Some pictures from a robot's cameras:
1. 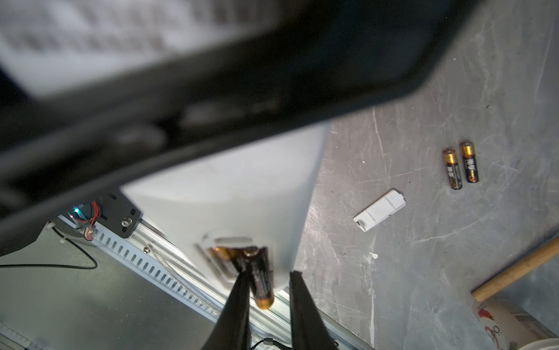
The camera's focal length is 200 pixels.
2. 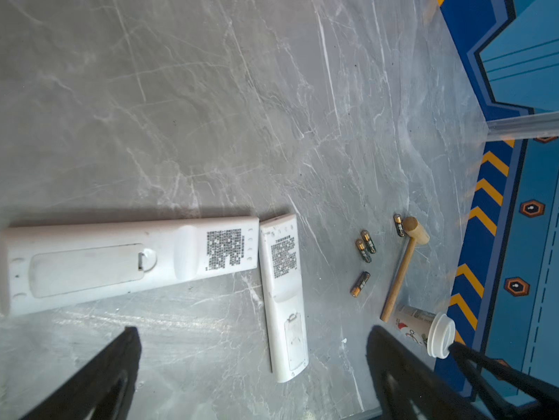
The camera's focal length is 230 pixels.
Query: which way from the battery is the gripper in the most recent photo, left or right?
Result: Left.
